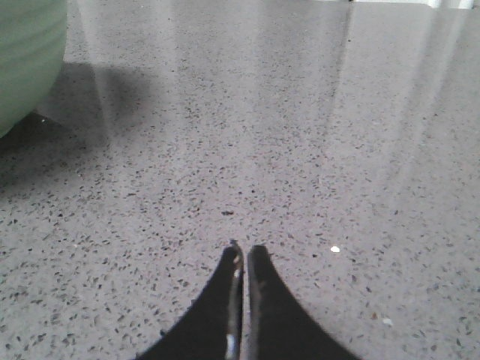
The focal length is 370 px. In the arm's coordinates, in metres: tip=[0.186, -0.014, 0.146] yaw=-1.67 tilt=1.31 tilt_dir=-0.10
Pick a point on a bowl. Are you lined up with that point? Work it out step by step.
Bowl: pixel (26, 61)
Where the gripper would land if lowered vertically: (245, 336)
Error right in the picture ≈ -0.110 m
Error up in the picture ≈ 0.116 m
Picture right, in the arm's axes = (cos(yaw), sin(yaw)) = (cos(-1.67), sin(-1.67)) = (-0.099, -0.995)
Picture up, in the arm's axes = (-sin(yaw), cos(yaw)) = (0.995, -0.099)
Move = error right × picture right + error up × picture up = -0.110 × (-0.099, -0.995) + 0.116 × (0.995, -0.099) = (0.126, 0.098) m
Target = tip + move = (0.186, -0.014) + (0.126, 0.098) = (0.312, 0.084) m
Distance to move = √(0.126² + 0.098²) = 0.160 m
Lined up (within 0.02 m)? 0.160 ≥ 0.02, so no
